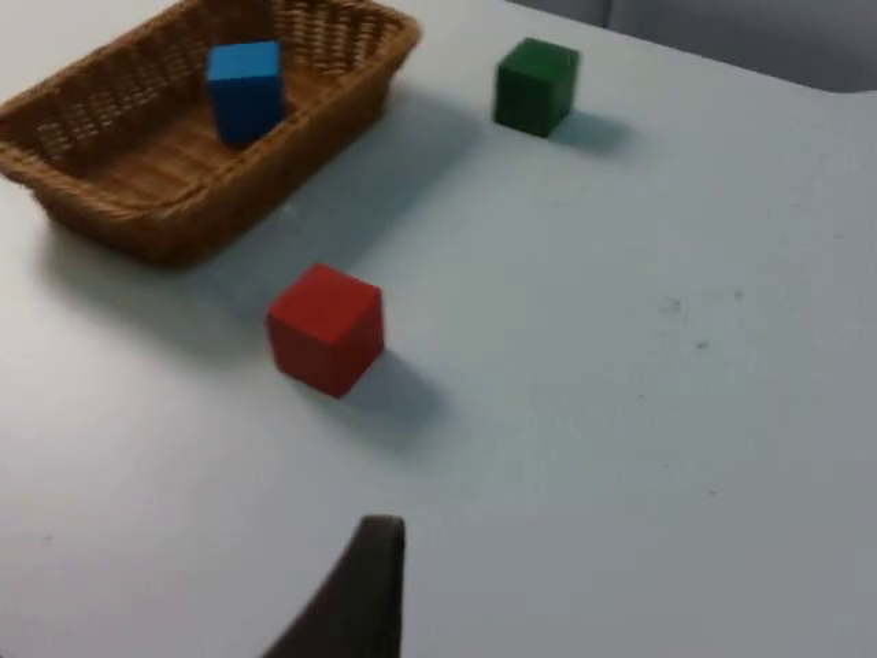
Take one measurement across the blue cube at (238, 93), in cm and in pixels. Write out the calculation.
Physical span: about 5.4 cm
Edge pixels: (209, 96), (283, 90)
Apparent span = sqrt((283 - 209)^2 + (96 - 90)^2) = 74 px
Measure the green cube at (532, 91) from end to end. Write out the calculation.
Physical span: about 7.0 cm
Edge pixels: (523, 131), (545, 43)
Apparent span = sqrt((545 - 523)^2 + (131 - 43)^2) = 91 px
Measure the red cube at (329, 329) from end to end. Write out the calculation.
Physical span: about 7.2 cm
Edge pixels: (274, 301), (378, 354)
Apparent span = sqrt((378 - 274)^2 + (354 - 301)^2) = 117 px
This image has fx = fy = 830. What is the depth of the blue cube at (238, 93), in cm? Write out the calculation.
Depth = focal length * physical span / apparent span = 830 * 5.4 / 74 = 60.6 cm
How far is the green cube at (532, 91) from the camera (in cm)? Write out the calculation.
Depth = focal length * physical span / apparent span = 830 * 7.0 / 91 = 63.8 cm
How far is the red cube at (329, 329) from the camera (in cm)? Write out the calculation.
Depth = focal length * physical span / apparent span = 830 * 7.2 / 117 = 51.1 cm
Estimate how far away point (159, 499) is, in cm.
46.0
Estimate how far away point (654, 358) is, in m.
0.523
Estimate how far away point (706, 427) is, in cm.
48.8
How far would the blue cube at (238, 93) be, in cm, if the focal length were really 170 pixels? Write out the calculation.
Depth = focal length * physical span / apparent span = 170 * 5.4 / 74 = 12.4 cm
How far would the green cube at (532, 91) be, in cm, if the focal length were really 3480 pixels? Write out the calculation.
Depth = focal length * physical span / apparent span = 3480 * 7.0 / 91 = 267.7 cm
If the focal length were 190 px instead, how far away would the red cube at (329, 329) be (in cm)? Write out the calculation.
Depth = focal length * physical span / apparent span = 190 * 7.2 / 117 = 11.7 cm
